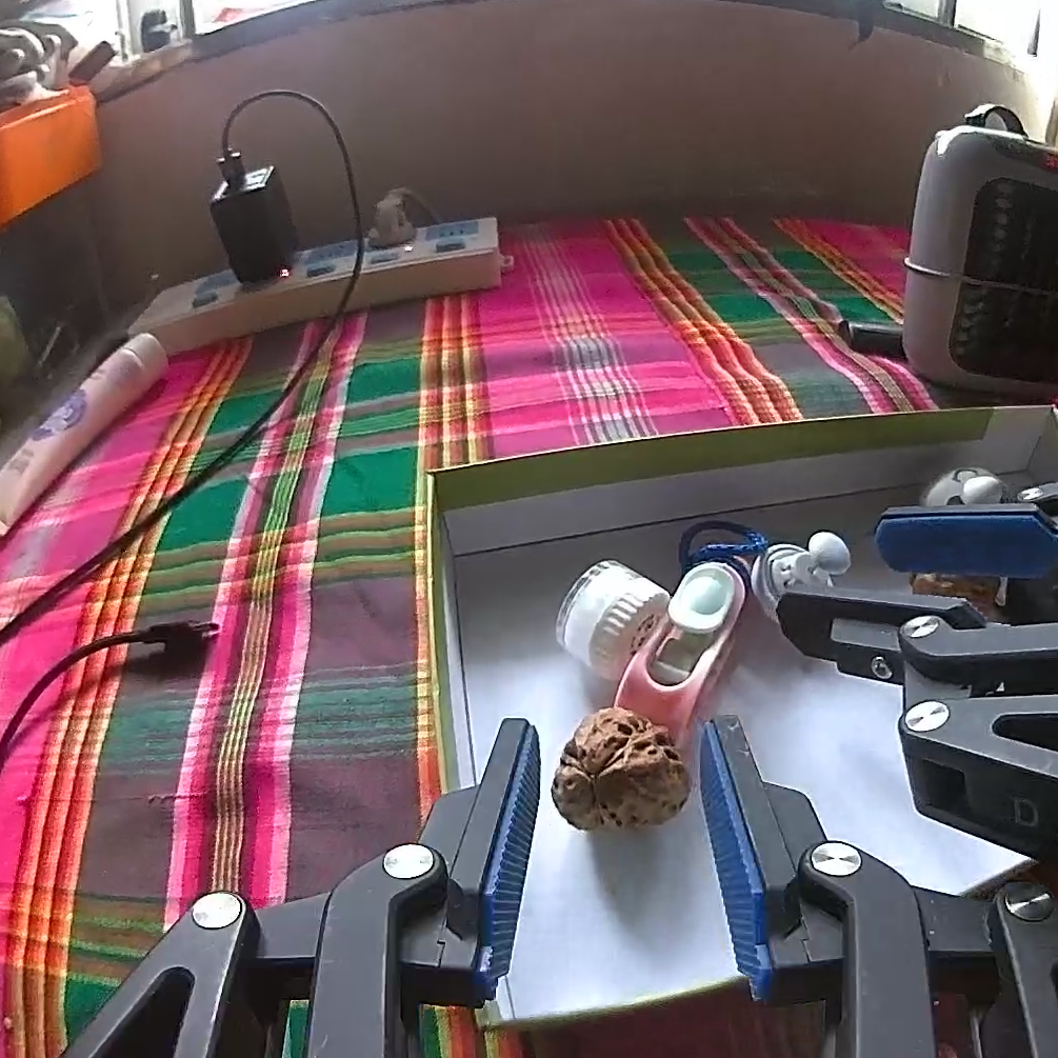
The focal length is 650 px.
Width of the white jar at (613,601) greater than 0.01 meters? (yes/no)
yes

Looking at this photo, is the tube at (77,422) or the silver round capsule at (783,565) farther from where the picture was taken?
the tube

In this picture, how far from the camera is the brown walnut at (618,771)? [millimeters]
roughly 124 millimeters

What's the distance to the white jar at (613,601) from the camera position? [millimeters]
roughly 158 millimeters

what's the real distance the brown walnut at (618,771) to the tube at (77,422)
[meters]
roughly 0.333 meters

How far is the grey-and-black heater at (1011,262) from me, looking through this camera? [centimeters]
roughly 22.8 centimeters

